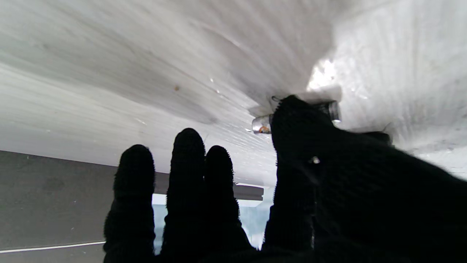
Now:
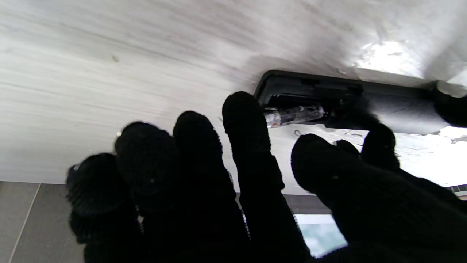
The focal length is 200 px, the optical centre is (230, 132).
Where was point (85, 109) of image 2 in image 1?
[87, 105]
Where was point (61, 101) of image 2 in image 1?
[60, 94]
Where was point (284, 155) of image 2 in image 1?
[249, 162]
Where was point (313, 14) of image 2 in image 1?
[361, 112]
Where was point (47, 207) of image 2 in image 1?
out of view
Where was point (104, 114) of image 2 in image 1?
[106, 113]
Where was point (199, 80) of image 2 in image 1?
[237, 117]
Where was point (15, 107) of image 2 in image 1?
out of view
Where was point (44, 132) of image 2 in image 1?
out of view
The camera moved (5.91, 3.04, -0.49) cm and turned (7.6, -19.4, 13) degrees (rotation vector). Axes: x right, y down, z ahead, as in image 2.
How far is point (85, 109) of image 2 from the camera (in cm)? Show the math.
In image 1: (87, 105)
Lens distortion: small
Without the rotation = (87, 105) rotated by (-7.6, 19.4, -13) degrees = (172, 155)
Shift in x = 172 - 85 = 87 px
Pixels from centre = 172 - 230 = -58 px
Depth = (focal length × move right - pixels from centre × move ahead) / shift = (200 × 5.91 - (-58) × (-0.49)) / 87 = (1182 - 28.42) / 87 = 1153.58 / 87 = 13.3 cm
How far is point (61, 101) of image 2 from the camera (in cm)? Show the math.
In image 1: (60, 94)
Lens distortion: small
Without the rotation = (60, 94) rotated by (-7.6, 19.4, -13) degrees = (153, 150)
Shift in x = 153 - 61 = 92 px
Pixels from centre = 153 - 230 = -77 px
Depth = (focal length × move right - pixels from centre × move ahead) / shift = (200 × 5.91 - (-77) × (-0.49)) / 92 = (1182 - 37.73) / 92 = 1144.27 / 92 = 12.4 cm
